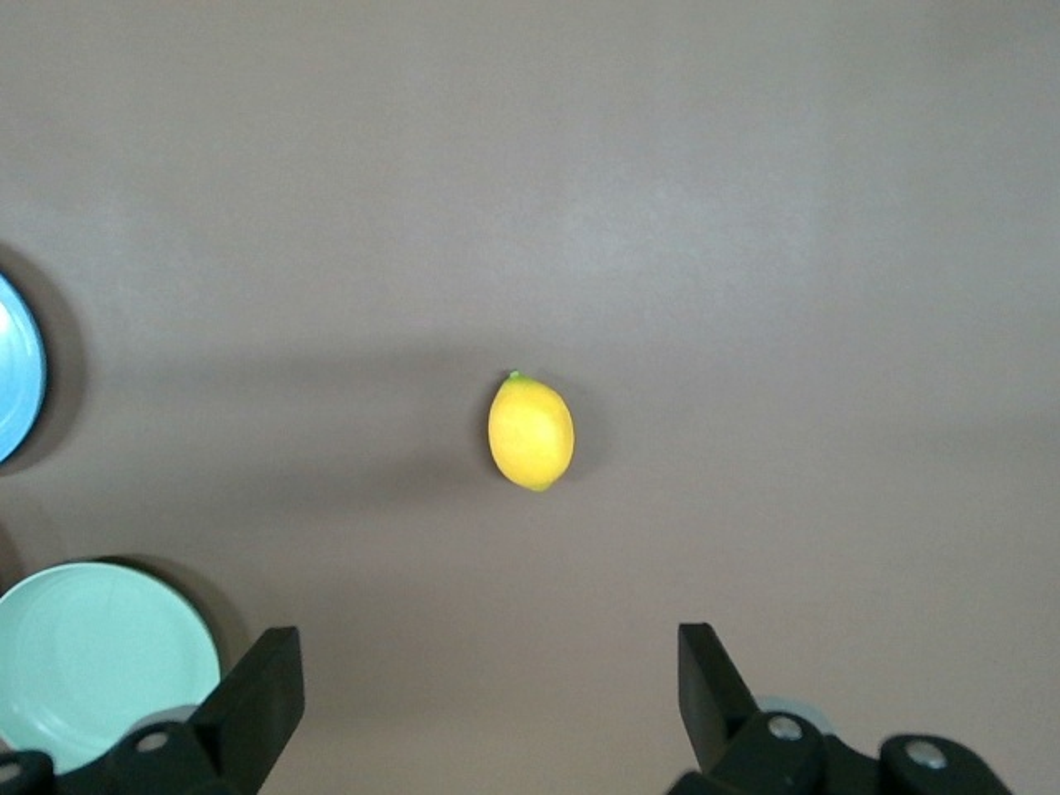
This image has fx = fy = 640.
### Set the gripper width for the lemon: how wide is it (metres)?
about 0.069 meters

